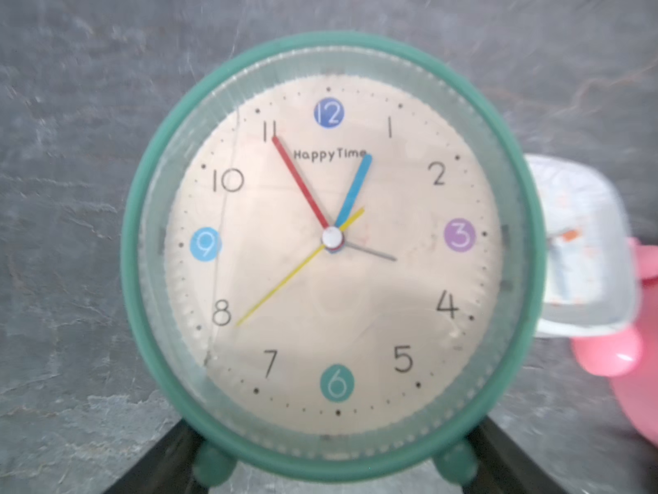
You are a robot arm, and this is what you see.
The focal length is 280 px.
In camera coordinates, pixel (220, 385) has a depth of 0.083 metres.
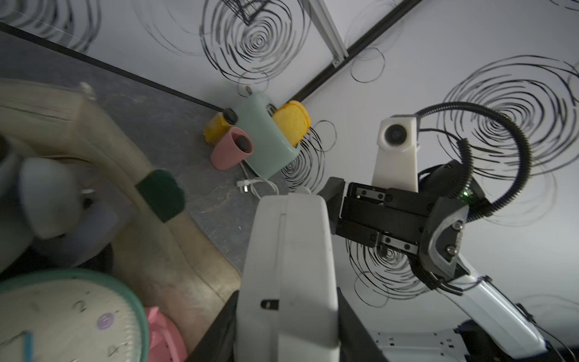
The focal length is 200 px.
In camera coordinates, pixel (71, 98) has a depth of 0.142 metres.
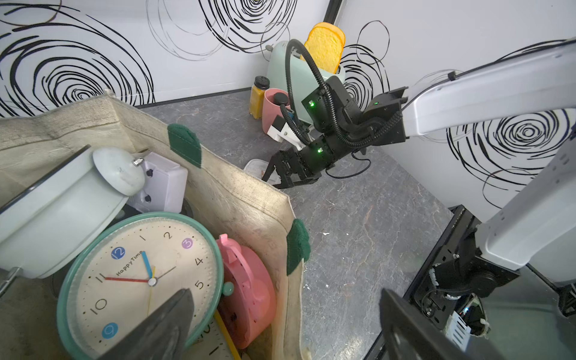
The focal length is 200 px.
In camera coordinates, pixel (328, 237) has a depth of 0.453 metres.
